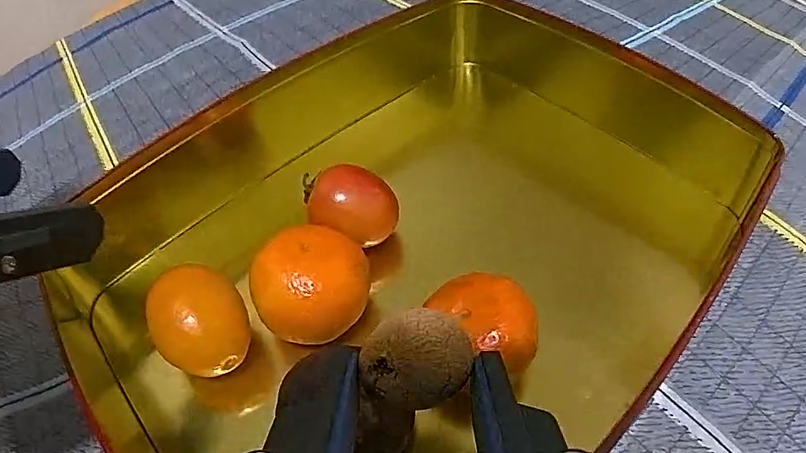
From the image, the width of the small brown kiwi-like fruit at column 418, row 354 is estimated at 2.5cm.
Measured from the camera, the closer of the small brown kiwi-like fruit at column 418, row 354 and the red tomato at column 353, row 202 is the small brown kiwi-like fruit.
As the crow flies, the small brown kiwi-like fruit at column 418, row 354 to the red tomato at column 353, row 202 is 8.4cm.
